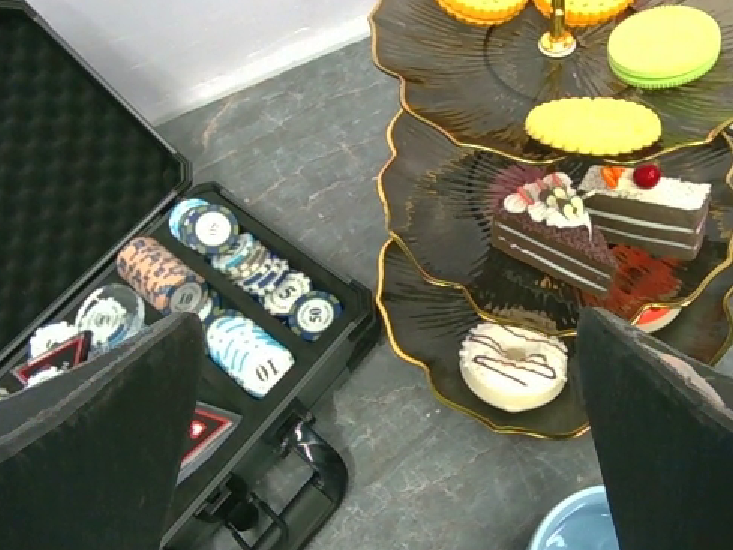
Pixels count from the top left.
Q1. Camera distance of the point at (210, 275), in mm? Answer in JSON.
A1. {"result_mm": 505}

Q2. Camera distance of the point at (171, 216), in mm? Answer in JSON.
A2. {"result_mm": 540}

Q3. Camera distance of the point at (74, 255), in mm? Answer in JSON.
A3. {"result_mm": 546}

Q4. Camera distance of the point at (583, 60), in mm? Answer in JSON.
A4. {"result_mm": 277}

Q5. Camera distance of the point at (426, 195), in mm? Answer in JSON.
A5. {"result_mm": 376}

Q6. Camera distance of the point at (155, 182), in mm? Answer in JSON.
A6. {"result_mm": 563}

